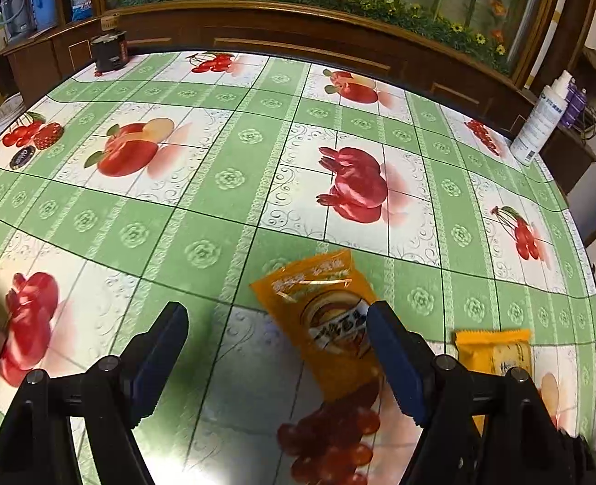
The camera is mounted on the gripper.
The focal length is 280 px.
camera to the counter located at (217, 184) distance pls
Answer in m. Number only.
0.204
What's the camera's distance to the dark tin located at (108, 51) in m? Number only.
0.277
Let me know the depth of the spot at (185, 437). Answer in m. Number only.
0.111
